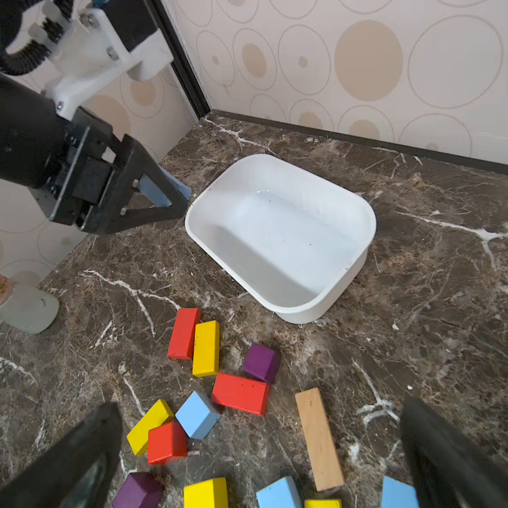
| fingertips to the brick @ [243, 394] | 23.2 cm |
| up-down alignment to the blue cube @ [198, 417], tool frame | Down by 18.7 cm |
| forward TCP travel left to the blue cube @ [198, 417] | 12.9 cm |
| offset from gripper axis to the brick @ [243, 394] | Left by 2.0 cm, down by 17.8 cm |
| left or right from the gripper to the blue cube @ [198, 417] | Left |
